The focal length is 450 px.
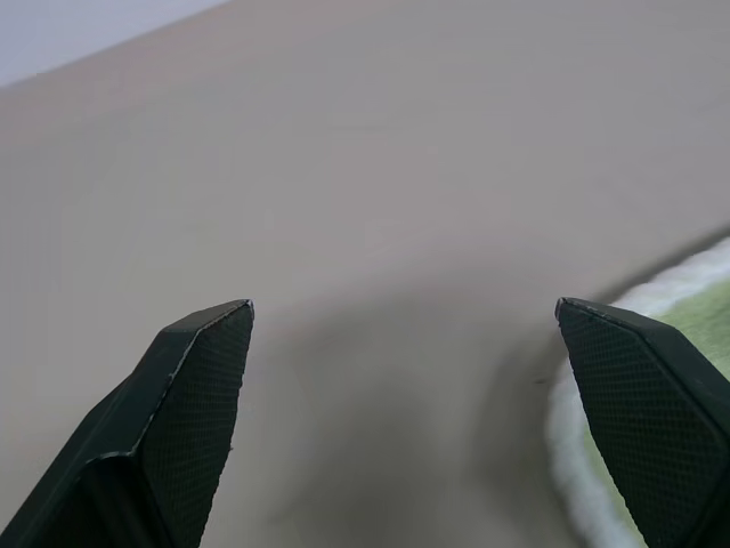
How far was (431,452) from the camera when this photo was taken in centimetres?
12.4

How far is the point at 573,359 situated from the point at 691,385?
32 millimetres

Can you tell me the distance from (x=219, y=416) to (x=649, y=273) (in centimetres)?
13.7

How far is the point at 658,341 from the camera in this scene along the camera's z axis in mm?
72

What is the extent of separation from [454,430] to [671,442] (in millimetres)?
69

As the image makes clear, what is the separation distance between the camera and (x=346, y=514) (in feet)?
0.356

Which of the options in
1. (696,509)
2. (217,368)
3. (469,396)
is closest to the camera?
(696,509)

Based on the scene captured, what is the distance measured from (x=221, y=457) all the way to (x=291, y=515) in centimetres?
3.2

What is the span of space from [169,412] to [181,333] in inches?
0.58

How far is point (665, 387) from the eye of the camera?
0.066 m

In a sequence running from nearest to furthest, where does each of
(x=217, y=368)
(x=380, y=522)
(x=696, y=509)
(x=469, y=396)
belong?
1. (x=696, y=509)
2. (x=217, y=368)
3. (x=380, y=522)
4. (x=469, y=396)

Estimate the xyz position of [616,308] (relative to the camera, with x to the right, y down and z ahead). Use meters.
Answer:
(0.050, 0.007, 0.088)

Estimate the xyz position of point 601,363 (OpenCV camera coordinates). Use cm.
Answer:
(4.4, 1.6, 8.4)

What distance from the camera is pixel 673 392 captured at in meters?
0.064

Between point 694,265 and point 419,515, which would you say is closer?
point 419,515

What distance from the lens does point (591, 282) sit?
0.146 meters

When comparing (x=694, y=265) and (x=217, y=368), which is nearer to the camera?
(x=217, y=368)

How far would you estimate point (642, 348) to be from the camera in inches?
2.82

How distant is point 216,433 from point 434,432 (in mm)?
70

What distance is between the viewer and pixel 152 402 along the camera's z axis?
0.061 meters

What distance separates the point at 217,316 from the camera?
0.277 ft

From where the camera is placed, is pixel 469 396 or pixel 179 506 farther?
pixel 469 396

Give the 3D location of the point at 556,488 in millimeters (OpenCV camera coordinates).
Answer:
(48, 53, 112)
